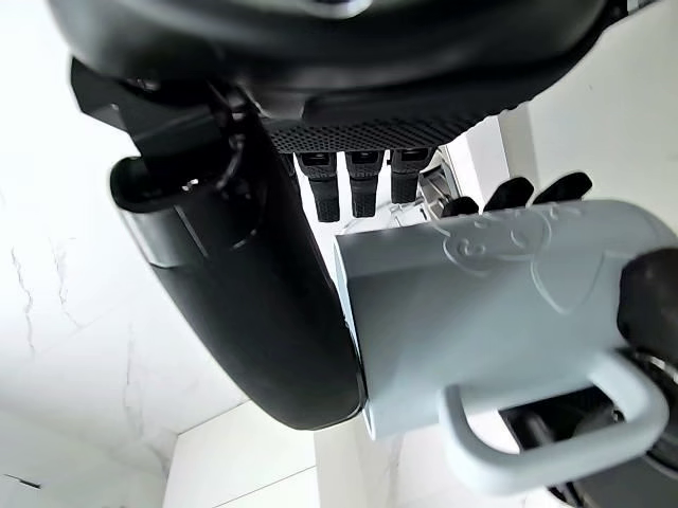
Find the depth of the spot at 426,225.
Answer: Approx. 119 millimetres.
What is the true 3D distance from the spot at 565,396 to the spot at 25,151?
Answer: Approx. 945 millimetres.
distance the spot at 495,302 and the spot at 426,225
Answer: Approx. 36 millimetres.
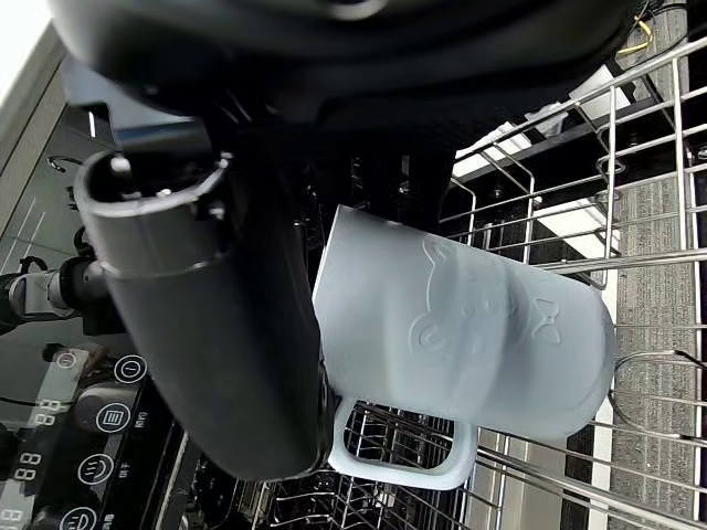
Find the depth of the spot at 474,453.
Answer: Approx. 114 millimetres.
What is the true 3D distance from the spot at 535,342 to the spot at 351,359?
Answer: Approx. 63 millimetres.
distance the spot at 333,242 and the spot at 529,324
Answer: Approx. 72 millimetres.
